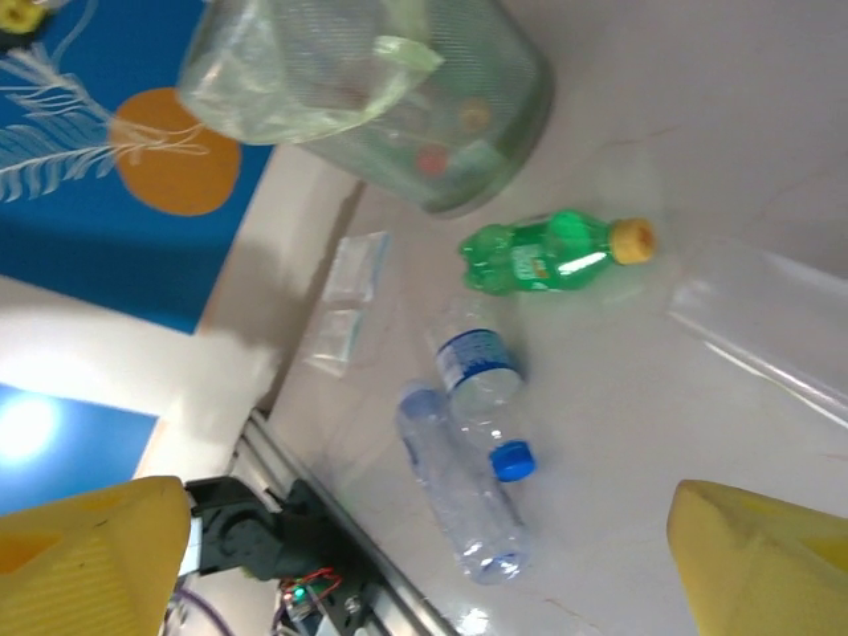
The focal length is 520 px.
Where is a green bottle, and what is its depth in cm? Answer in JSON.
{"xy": [558, 251], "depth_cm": 37.1}
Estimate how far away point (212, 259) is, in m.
0.726
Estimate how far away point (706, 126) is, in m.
0.376
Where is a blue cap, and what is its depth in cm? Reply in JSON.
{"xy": [513, 463], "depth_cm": 35.8}
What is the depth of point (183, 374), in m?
0.737
